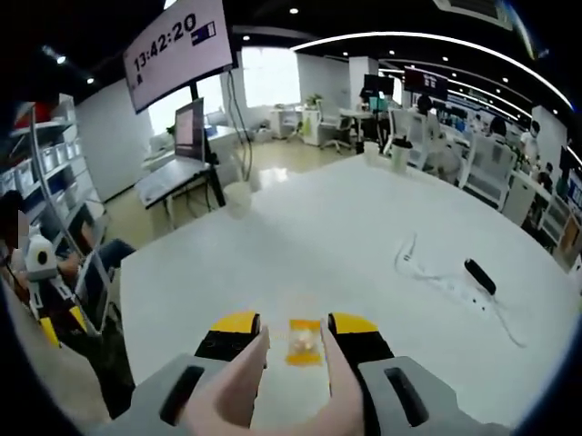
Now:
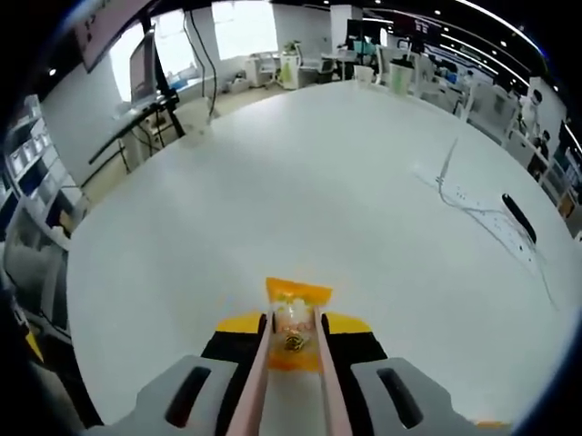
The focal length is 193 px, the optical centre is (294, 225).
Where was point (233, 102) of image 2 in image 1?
[257, 151]
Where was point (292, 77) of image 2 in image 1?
[312, 132]
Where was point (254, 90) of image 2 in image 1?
[276, 141]
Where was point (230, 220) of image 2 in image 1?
[272, 281]
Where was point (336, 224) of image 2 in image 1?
[331, 289]
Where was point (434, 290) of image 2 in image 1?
[384, 327]
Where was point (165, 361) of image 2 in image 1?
hidden
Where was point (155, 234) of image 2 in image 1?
[219, 283]
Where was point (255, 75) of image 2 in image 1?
[279, 127]
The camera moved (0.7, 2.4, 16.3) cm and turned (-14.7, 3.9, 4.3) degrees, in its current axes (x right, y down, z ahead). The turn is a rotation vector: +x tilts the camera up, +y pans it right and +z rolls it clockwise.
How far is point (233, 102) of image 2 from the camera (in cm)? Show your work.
Same point in image 1: (257, 151)
Lens distortion: too large to triangulate
Depth ≈ 292.1 cm
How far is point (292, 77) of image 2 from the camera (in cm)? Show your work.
Same point in image 1: (312, 132)
Lens distortion: too large to triangulate
Depth ≈ 275.2 cm
